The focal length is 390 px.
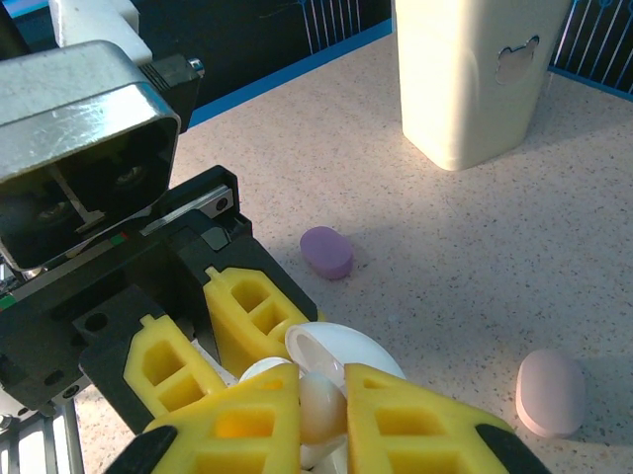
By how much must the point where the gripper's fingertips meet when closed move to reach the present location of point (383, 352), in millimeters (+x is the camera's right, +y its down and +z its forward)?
(17, -3, 16)

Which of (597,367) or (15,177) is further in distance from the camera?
(597,367)

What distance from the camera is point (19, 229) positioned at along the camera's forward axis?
0.08 metres

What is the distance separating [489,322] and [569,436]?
0.10 metres

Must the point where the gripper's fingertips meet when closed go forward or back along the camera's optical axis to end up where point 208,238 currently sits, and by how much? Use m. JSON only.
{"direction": "forward", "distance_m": 0.040}

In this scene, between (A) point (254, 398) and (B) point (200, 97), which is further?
(B) point (200, 97)

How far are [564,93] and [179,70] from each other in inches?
22.39

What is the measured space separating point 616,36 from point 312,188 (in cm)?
43.5

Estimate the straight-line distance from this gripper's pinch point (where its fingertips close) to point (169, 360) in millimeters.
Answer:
51

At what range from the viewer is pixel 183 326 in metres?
0.15

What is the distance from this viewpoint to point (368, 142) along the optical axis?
0.51 m

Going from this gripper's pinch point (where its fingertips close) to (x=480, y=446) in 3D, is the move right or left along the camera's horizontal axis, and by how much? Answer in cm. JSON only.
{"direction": "right", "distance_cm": 2.3}

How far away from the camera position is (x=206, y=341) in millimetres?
152

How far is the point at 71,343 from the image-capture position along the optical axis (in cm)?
12.2

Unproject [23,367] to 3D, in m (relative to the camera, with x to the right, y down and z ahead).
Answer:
(-0.088, 0.038, 0.114)

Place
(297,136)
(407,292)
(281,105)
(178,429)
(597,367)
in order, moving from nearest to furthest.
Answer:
(178,429)
(597,367)
(407,292)
(297,136)
(281,105)

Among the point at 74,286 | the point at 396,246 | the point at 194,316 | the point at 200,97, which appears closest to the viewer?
the point at 74,286

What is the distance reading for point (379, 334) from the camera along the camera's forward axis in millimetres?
341

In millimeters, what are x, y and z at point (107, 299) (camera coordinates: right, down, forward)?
(-67, 19, 123)

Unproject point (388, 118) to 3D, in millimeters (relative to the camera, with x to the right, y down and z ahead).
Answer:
(98, -172, 541)

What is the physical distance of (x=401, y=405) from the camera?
2.76 inches

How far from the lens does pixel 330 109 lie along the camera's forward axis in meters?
0.58

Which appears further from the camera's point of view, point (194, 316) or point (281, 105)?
point (281, 105)

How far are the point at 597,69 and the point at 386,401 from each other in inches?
25.32

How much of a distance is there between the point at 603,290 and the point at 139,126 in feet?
1.26

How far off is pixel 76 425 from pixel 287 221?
27.8cm

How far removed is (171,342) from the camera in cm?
11.1
